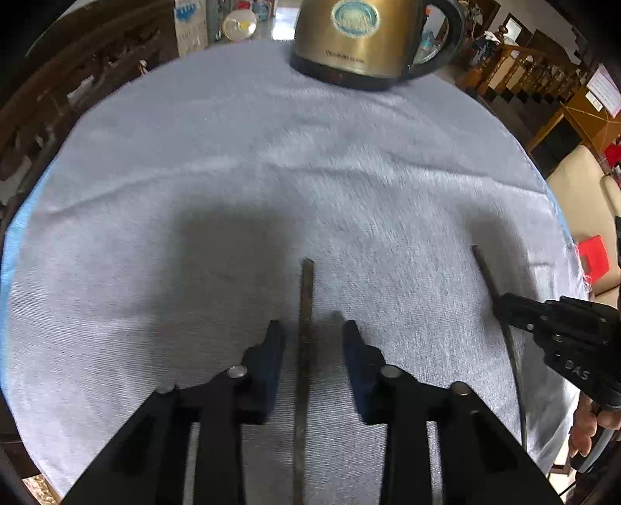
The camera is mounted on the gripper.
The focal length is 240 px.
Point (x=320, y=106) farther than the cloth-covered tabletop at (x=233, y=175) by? 4.7cm
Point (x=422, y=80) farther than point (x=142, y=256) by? 16.9cm
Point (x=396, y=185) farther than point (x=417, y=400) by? 11.8cm
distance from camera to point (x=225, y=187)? 15.6cm
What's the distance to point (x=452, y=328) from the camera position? 14.7cm
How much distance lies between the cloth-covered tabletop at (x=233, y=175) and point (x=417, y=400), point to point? 17.4cm
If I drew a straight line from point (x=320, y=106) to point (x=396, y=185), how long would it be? 11.9cm
